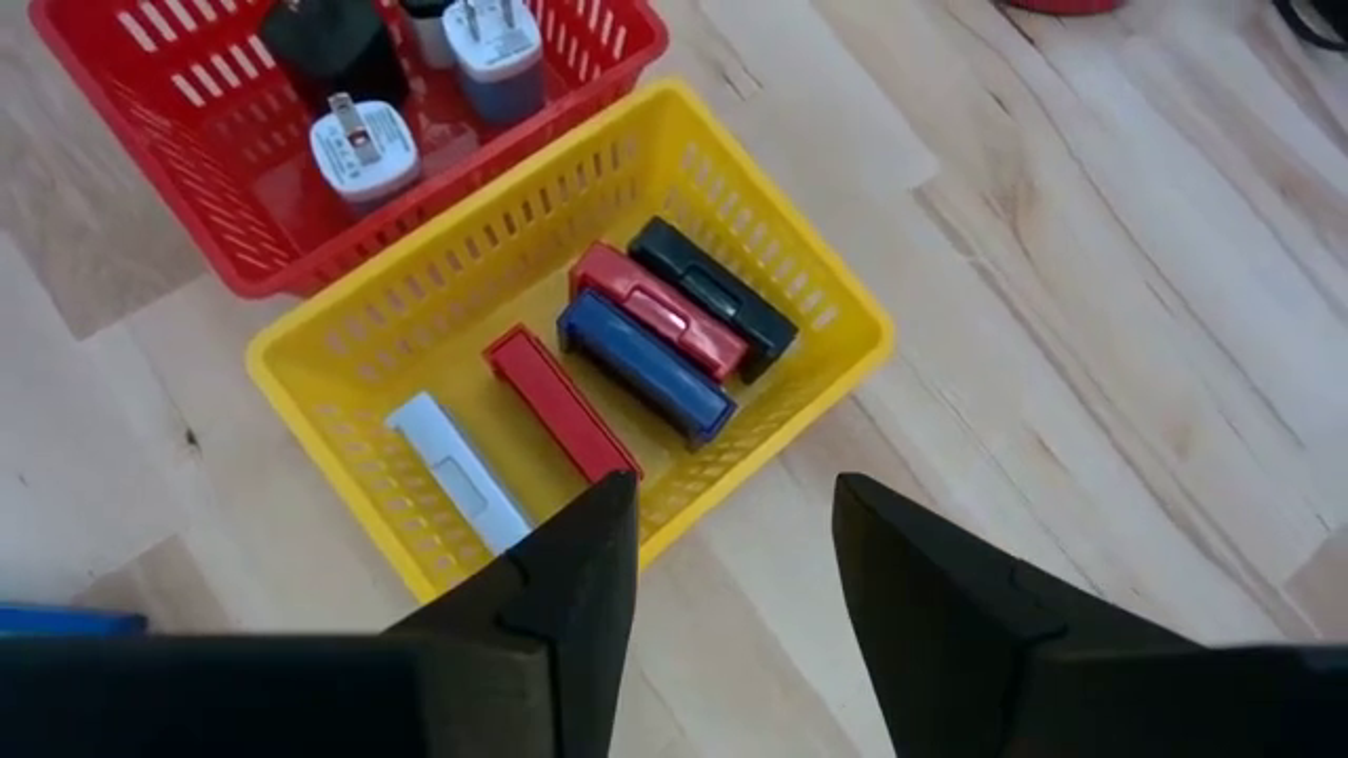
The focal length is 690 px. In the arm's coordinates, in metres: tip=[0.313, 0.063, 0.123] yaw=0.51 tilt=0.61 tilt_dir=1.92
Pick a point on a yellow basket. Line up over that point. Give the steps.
Yellow basket: at (390, 335)
Spot straight below the gripper: (681, 522)
Gap right in the picture ≈ -0.090 m
Gap up in the picture ≈ 0.058 m
Picture right, in the arm's axes = (cos(yaw), sin(yaw)) = (cos(0.51), sin(0.51)) = (0.873, 0.488)
Picture up, in the arm's axes = (-sin(yaw), cos(yaw)) = (-0.488, 0.873)
Move = gap right × picture right + gap up × picture up = -0.090 × (0.873, 0.488) + 0.058 × (-0.488, 0.873) = (-0.107, 0.007) m
Goal = tip + move = (0.313, 0.063) + (-0.107, 0.007) = (0.206, 0.070) m
Length of the move = √((-0.107)² + 0.007²) = 0.107 m
Lined up already (within 0.02 m)? 0.107 ≥ 0.02, so no
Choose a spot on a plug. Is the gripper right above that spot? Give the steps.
Plug: at (493, 34)
Spot straight below the gripper: (681, 522)
Gap right in the picture ≈ -0.063 m
Gap up in the picture ≈ 0.164 m
Picture right, in the arm's axes = (cos(yaw), sin(yaw)) = (cos(0.51), sin(0.51)) = (0.873, 0.488)
Picture up, in the arm's axes = (-sin(yaw), cos(yaw)) = (-0.488, 0.873)
Move = gap right × picture right + gap up × picture up = -0.063 × (0.873, 0.488) + 0.164 × (-0.488, 0.873) = (-0.135, 0.112) m
Goal = tip + move = (0.313, 0.063) + (-0.135, 0.112) = (0.178, 0.175) m
Length of the move = √((-0.135)² + 0.112²) = 0.175 m
Lined up (within 0.02 m)? 0.175 ≥ 0.02, so no
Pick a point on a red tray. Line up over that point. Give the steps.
Red tray: at (171, 66)
Spot straight below the gripper: (681, 522)
Gap right in the picture ≈ -0.171 m
Gap up in the picture ≈ 0.149 m
Picture right, in the arm's axes = (cos(yaw), sin(yaw)) = (cos(0.51), sin(0.51)) = (0.873, 0.488)
Picture up, in the arm's axes = (-sin(yaw), cos(yaw)) = (-0.488, 0.873)
Move = gap right × picture right + gap up × picture up = -0.171 × (0.873, 0.488) + 0.149 × (-0.488, 0.873) = (-0.222, 0.047) m
Goal = tip + move = (0.313, 0.063) + (-0.222, 0.047) = (0.091, 0.110) m
Length of the move = √((-0.222)² + 0.047²) = 0.227 m
Lined up already (within 0.02 m)? 0.227 ≥ 0.02, so no
